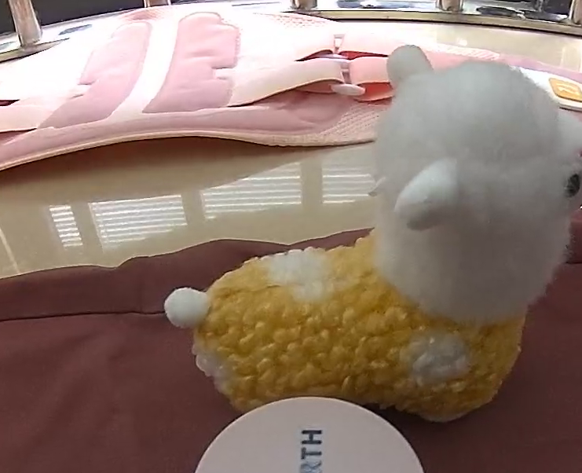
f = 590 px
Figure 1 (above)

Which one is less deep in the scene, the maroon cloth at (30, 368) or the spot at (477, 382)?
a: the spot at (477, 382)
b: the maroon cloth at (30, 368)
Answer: a
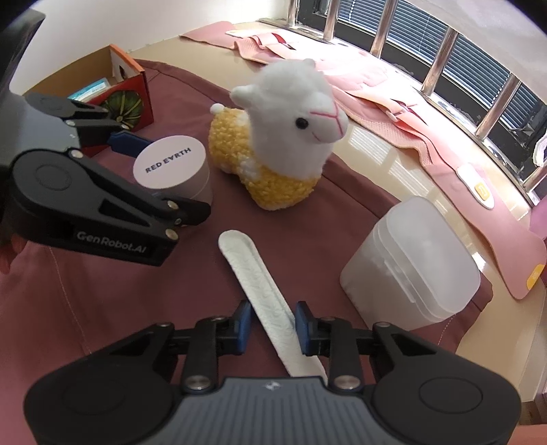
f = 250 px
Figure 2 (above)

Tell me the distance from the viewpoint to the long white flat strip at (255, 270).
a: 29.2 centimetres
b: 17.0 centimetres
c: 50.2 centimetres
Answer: b
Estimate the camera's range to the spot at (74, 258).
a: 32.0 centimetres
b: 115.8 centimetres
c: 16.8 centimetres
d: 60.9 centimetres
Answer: c
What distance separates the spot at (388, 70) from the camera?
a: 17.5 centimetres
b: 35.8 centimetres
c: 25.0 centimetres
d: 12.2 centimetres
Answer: b
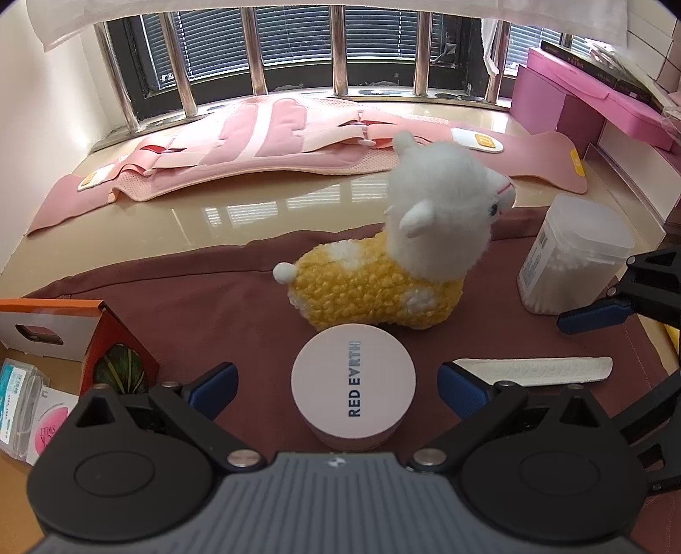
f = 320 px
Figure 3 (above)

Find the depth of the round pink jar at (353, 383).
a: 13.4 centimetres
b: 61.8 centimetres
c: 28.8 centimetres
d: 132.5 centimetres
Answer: a
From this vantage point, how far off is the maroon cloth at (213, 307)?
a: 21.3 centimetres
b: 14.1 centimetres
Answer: a
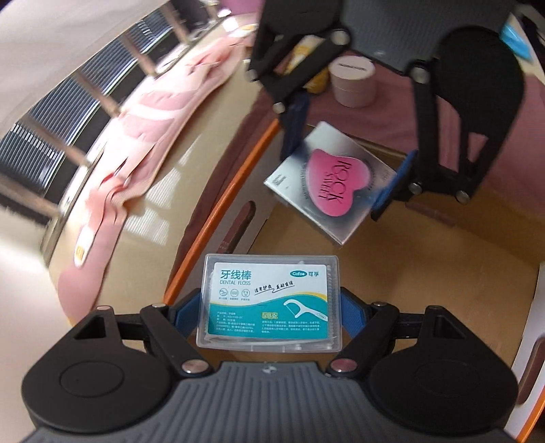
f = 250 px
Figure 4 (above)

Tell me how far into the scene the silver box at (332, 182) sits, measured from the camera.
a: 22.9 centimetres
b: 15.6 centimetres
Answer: b
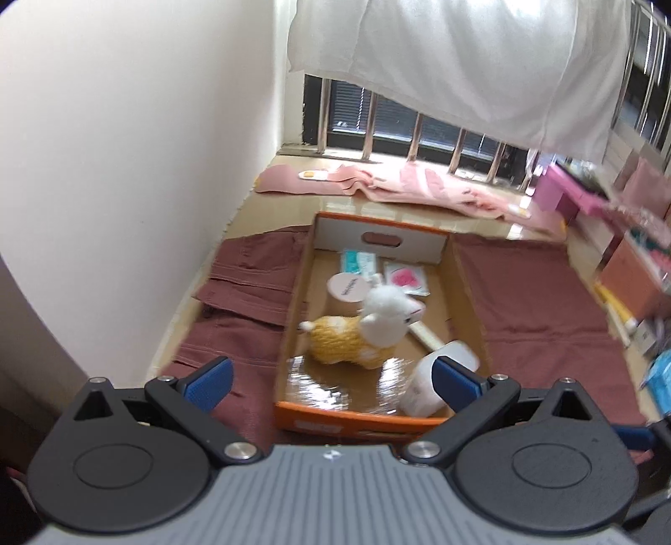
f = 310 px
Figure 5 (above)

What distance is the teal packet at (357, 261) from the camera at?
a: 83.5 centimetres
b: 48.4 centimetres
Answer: b
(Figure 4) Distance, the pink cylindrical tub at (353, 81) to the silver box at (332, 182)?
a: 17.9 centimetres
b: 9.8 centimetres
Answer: a
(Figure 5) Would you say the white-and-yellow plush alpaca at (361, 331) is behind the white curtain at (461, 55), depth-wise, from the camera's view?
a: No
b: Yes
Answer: a
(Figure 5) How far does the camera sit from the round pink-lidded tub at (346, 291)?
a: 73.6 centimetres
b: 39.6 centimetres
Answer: b
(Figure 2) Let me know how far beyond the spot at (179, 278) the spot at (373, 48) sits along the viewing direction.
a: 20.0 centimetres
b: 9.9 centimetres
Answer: a
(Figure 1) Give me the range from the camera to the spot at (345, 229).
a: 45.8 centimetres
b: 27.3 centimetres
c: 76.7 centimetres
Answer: b
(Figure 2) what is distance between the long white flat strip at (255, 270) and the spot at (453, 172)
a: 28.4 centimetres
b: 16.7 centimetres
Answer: a
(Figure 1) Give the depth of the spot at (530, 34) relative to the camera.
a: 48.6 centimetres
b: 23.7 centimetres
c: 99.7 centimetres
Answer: a
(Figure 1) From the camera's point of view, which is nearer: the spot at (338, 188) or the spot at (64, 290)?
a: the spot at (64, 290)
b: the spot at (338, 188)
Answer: a
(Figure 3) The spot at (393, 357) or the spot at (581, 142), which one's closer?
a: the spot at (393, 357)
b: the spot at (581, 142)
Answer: a
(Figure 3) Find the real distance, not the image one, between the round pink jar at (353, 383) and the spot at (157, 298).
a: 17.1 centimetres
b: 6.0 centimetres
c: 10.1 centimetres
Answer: a
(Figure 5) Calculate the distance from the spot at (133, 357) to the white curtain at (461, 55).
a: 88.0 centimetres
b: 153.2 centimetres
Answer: a
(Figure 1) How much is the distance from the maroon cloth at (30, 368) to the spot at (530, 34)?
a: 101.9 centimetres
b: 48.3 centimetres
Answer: b
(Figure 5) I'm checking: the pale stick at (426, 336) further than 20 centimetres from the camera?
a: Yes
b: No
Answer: a
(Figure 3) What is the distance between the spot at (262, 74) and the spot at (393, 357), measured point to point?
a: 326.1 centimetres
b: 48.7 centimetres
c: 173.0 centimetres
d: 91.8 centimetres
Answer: b
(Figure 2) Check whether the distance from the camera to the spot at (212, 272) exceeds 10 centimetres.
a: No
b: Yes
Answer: b
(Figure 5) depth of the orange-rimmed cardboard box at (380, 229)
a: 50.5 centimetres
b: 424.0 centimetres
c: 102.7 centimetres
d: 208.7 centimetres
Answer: a
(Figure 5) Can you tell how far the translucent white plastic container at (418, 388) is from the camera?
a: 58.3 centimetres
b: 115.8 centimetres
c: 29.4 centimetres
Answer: c
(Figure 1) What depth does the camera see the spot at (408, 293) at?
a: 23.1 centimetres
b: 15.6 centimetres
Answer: b
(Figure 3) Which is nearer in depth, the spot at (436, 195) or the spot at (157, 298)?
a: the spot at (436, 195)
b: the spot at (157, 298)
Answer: a
